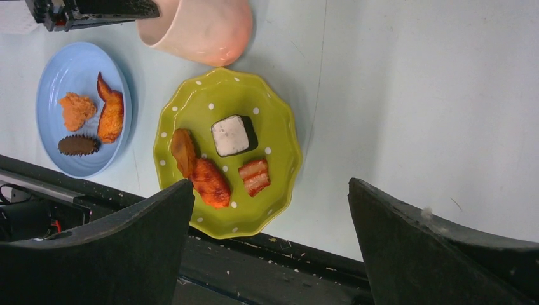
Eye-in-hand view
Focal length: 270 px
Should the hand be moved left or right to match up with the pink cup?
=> Left for the pink cup.
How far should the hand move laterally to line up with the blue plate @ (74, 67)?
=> That's 30.7 cm left.
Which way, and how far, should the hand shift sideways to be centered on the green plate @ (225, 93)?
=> Around 5.5 cm left.
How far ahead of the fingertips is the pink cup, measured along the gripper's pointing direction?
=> 16.5 cm ahead.
